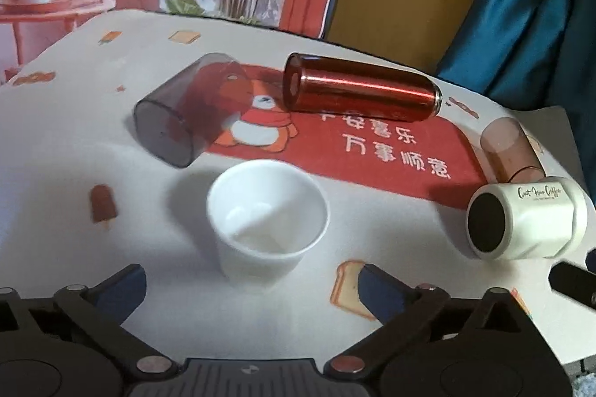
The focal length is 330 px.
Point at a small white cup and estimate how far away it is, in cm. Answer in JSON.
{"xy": [267, 209], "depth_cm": 21.1}
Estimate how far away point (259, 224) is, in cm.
21.9
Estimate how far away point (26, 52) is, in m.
0.692
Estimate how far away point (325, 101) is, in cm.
33.5
